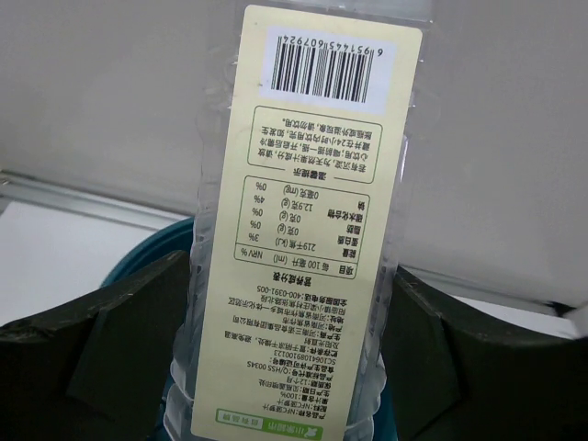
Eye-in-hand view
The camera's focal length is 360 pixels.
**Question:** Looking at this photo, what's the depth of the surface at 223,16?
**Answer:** 15.0 in

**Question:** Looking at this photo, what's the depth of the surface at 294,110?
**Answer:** 4.3 in

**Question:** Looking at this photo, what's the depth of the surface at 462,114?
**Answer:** 17.5 in

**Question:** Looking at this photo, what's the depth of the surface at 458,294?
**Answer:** 28.8 in

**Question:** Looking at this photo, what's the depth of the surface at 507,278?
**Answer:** 28.8 in

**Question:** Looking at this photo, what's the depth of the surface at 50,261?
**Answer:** 20.7 in

